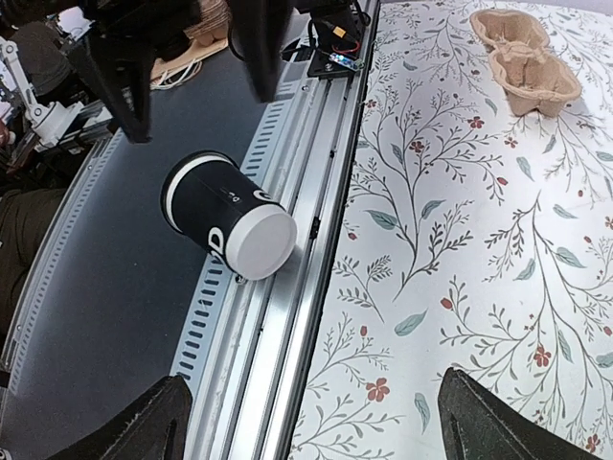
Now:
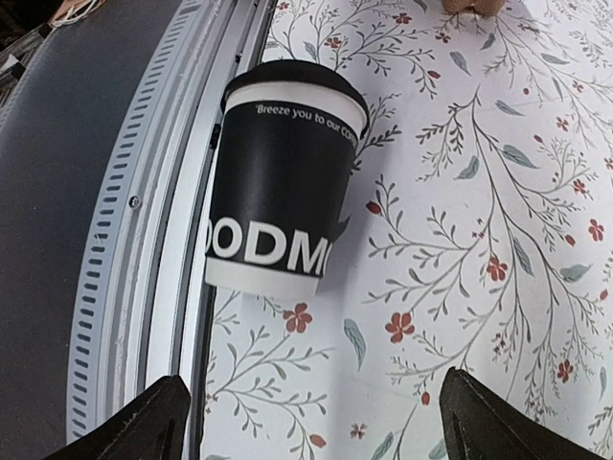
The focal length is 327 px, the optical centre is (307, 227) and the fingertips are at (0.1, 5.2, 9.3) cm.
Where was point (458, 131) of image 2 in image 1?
[520, 236]
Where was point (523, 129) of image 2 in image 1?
[575, 231]
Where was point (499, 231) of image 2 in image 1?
[547, 324]
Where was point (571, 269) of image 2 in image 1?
[606, 356]
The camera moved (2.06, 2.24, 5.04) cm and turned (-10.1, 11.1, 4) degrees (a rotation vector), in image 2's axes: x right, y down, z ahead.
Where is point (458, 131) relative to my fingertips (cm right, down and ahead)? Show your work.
Same point in image 1: (520, 236)
Lens distortion: too large to triangulate
Depth ≈ 21.8 cm
Right of the camera ≈ 11.2 cm
Down from the camera ≈ -7.1 cm
From the fingertips = (right, down, depth) − fingertips = (11.2, -7.1, 21.8) − (0.1, 5.2, 9.3) = (11.1, -12.3, 12.5) cm
Between the fingers? no
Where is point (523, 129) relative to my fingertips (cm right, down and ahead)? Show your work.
Same point in image 1: (575, 231)
Lens distortion: too large to triangulate
Depth ≈ 21.0 cm
Right of the camera ≈ 16.9 cm
Down from the camera ≈ -7.7 cm
From the fingertips = (right, down, depth) − fingertips = (16.9, -7.7, 21.0) − (0.1, 5.2, 9.3) = (16.8, -12.9, 11.7) cm
Between the fingers? no
